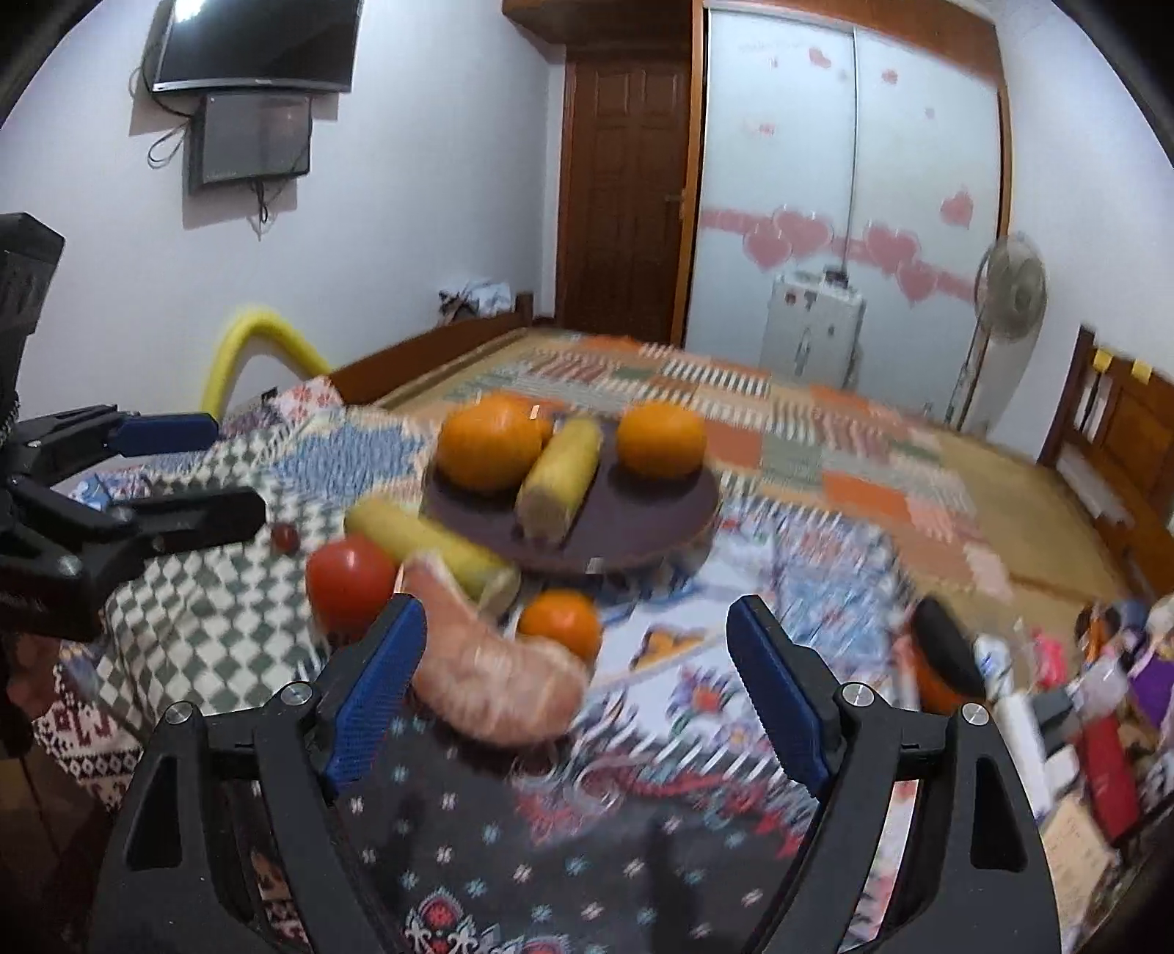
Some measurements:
Input: Moving the large orange at pixel [658, 439] only sideways to close the gap with the red tomato at pixel [348, 574], does it go right or left?
Output: left
Input: Viewing this photo upside down, on which side of the large orange at pixel [658, 439] does the red tomato at pixel [348, 574] appear: right or left?
Output: right
